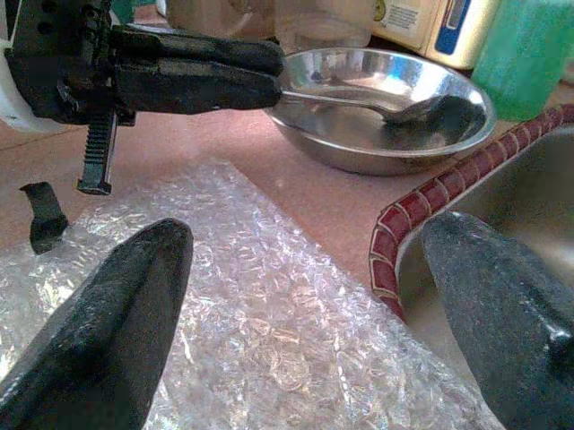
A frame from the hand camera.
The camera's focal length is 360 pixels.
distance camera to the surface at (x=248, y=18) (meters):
0.34
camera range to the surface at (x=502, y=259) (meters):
0.07
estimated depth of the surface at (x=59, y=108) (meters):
0.16
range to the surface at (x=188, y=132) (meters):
0.26
